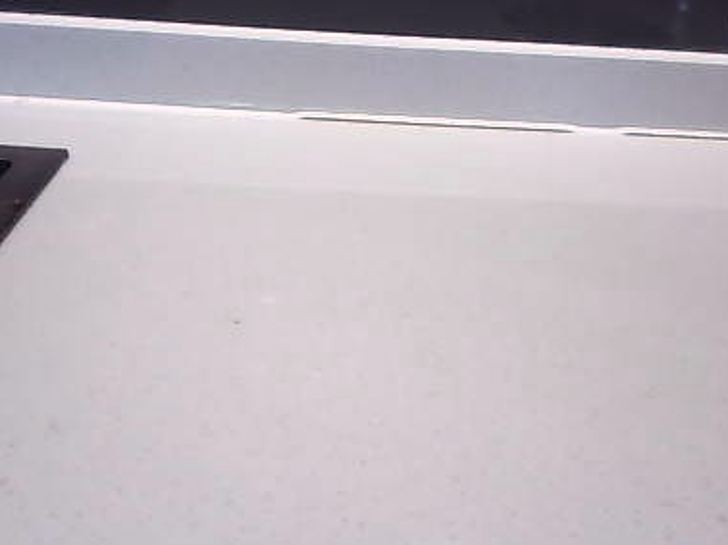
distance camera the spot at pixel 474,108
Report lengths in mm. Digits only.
647

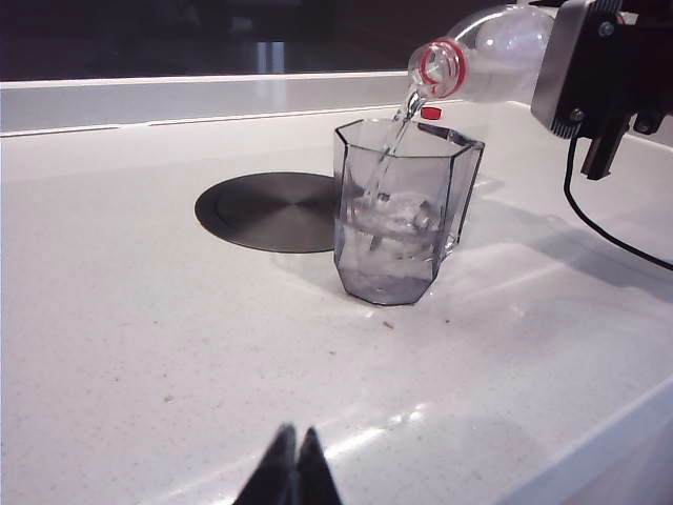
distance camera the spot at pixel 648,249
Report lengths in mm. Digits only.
411

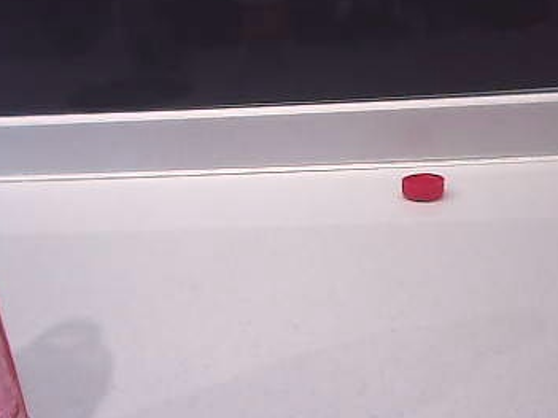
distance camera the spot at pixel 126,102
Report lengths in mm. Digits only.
667

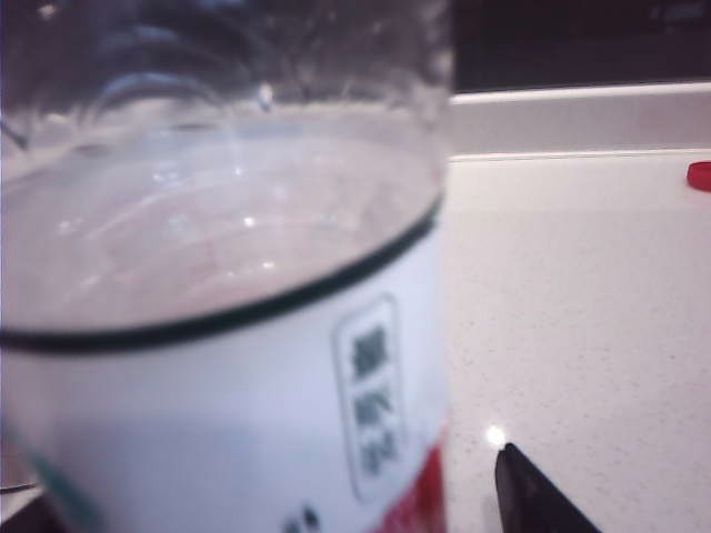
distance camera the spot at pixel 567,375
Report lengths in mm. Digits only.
217

